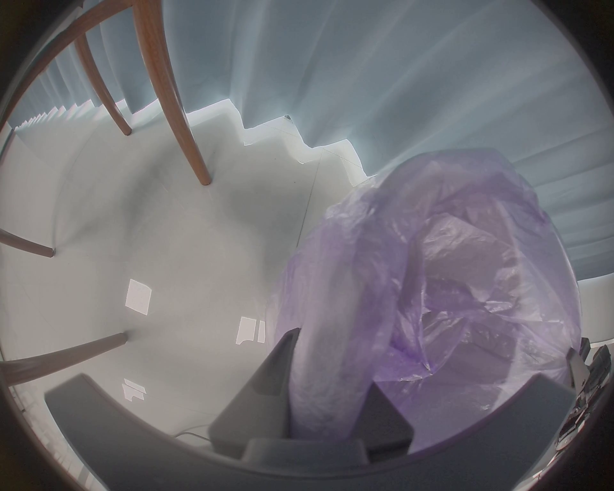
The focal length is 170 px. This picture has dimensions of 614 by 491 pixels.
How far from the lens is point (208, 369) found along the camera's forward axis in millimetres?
283

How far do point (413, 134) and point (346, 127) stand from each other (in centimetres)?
18.1

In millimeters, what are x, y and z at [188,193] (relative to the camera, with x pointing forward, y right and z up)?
(339, -285, 128)

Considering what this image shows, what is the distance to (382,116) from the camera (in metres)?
0.342

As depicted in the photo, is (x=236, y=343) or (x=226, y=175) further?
(x=226, y=175)

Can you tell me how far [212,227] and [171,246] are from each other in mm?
105

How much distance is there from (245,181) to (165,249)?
0.251 m

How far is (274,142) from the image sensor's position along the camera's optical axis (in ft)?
1.445

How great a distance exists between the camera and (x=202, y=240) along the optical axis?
13.23 inches

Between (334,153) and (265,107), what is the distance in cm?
26.3

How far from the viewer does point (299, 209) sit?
1.404 feet

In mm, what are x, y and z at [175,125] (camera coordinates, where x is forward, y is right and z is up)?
(172, -197, 180)

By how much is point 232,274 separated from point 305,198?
26.6 cm

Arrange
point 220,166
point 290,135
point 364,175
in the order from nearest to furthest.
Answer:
point 220,166 < point 290,135 < point 364,175

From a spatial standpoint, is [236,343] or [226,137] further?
[226,137]

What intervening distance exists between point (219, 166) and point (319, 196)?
0.926 feet

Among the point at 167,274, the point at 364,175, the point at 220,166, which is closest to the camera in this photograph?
the point at 167,274

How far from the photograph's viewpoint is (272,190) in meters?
0.412

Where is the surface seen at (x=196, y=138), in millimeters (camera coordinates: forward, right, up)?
(366, -311, 304)

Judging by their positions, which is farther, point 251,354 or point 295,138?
point 295,138

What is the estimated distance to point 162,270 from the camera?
11.53 inches

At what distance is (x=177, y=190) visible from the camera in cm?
33.1

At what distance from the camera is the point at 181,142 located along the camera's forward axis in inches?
8.27
